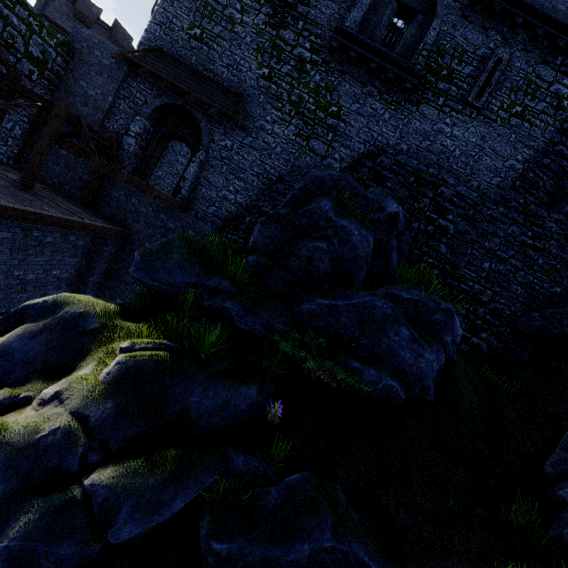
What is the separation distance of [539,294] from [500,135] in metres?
7.07

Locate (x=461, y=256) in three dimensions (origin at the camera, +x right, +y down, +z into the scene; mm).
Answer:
(7593, -1161, 12180)

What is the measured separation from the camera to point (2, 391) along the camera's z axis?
5.33m

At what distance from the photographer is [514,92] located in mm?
12297

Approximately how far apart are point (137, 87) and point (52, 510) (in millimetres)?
15427

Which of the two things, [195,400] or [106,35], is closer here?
[195,400]

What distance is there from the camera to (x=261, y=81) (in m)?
12.7

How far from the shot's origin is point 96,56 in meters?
12.8

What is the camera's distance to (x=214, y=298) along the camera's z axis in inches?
306

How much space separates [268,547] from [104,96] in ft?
56.3

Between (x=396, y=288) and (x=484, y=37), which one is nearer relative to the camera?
(x=396, y=288)

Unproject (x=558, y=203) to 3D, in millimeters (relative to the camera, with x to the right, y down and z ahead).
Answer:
(11757, -3438, 12156)

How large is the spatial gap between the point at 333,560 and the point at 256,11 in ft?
60.3

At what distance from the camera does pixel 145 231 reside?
13203 millimetres

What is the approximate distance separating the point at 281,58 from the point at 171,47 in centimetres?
498

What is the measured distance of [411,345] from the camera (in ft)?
25.5

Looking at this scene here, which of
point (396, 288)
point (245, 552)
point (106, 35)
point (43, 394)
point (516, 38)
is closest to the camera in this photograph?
point (245, 552)

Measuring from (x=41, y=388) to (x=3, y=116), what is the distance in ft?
34.6

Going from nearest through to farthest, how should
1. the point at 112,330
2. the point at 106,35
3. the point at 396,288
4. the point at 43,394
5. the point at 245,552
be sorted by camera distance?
the point at 245,552 < the point at 43,394 < the point at 112,330 < the point at 396,288 < the point at 106,35

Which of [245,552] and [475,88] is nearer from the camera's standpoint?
[245,552]

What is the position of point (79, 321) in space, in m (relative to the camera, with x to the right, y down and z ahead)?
(-4.51, 0.83, 6.27)

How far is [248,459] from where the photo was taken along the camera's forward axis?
5656mm

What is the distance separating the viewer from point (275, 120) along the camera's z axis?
12.8 m
